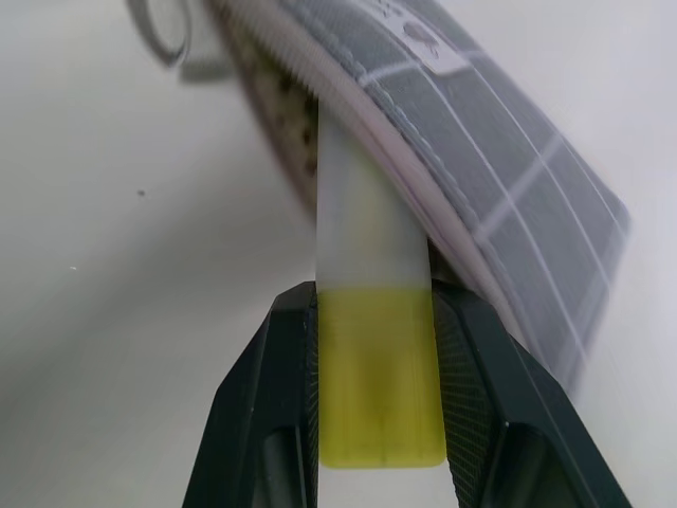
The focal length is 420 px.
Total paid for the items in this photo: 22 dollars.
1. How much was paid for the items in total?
The items cost 22 dollars in total.
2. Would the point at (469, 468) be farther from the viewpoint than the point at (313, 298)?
No.
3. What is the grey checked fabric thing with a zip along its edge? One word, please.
Pouch
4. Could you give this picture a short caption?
Gripper with yellow-ended item at zipped pouch
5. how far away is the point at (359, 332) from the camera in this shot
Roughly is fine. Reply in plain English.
It's about 3 in away.
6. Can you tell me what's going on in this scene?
Two dark gripper fingers are on either side of an object with a yellow end and a pale, cloudy section. Its far end disappears behind the zipped edge of an open grey checked pouch. The pouch lies on a plain white surface.
